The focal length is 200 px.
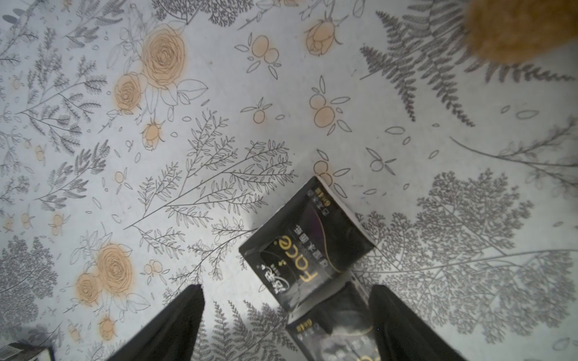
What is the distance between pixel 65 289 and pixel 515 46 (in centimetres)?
36.4

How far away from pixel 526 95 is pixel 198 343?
0.253m

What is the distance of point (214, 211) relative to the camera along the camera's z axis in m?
0.147

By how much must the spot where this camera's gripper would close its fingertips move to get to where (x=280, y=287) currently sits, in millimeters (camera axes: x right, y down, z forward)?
(-4, 6, 20)

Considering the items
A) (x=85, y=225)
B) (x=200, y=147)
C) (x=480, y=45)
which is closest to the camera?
(x=480, y=45)

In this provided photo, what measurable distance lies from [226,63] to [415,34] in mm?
114

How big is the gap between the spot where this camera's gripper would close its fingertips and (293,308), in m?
0.027

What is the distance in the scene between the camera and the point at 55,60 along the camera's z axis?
0.177 metres

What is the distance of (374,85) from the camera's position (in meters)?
0.117

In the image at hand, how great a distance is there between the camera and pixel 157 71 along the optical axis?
0.152 metres

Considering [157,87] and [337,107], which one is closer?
[337,107]

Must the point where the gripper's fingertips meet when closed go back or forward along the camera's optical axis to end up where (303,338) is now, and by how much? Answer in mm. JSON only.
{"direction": "forward", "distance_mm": 18}

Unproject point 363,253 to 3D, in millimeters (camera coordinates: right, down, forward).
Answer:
(40, 35, 104)

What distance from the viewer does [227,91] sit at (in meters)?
0.139

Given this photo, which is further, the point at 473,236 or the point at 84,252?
the point at 84,252

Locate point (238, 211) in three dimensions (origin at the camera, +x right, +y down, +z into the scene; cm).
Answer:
(-3.4, 2.1, 14.3)

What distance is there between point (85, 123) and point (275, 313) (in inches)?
8.39

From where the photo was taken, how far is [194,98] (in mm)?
146

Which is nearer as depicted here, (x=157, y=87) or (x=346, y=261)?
(x=346, y=261)

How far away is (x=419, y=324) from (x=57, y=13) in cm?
31.9

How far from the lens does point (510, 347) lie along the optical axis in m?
0.108

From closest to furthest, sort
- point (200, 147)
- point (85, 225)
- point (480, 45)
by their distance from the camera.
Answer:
1. point (480, 45)
2. point (200, 147)
3. point (85, 225)

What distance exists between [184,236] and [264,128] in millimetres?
98

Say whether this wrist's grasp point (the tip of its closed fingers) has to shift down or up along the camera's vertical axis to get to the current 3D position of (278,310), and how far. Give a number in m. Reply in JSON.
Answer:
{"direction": "down", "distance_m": 0.033}

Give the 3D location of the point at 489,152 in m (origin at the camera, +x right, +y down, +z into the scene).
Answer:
(0.106, -0.014, 0.105)

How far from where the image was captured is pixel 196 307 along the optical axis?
90 millimetres

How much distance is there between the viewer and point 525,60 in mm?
97
